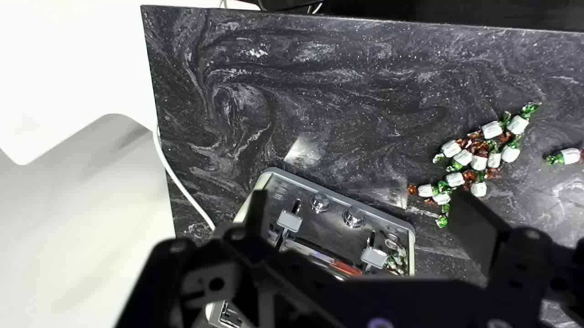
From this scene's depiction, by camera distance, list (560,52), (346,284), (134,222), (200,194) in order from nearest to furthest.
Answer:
(346,284) < (560,52) < (200,194) < (134,222)

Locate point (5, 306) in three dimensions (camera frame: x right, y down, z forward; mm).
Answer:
(-553, 272, 642)

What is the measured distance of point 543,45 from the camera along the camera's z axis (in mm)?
414

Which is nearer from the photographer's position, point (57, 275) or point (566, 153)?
point (566, 153)

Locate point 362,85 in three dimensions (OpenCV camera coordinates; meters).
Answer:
(0.098, -0.115, 0.482)

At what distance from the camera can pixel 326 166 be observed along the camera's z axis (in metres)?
0.552

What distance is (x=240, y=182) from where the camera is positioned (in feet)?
2.001

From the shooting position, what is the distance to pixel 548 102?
43.7cm

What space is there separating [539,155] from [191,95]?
529 mm

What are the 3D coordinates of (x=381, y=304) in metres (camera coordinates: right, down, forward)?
(0.020, 0.033, 0.079)

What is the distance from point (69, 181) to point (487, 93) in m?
0.912

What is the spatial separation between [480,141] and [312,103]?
0.806ft

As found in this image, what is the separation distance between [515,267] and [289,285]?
62mm

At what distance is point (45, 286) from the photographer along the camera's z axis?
705mm

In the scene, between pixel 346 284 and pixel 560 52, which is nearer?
pixel 346 284

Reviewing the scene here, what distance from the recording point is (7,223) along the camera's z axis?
2.288 ft

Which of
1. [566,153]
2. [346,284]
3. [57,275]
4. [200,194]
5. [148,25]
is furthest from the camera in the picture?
[57,275]

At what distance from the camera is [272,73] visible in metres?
0.505

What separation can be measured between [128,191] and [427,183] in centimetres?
79.3

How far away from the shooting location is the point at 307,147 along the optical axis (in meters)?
0.545

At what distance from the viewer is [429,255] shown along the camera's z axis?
0.577 m

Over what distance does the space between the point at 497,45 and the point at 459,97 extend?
0.075 metres

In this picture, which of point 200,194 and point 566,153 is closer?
point 566,153
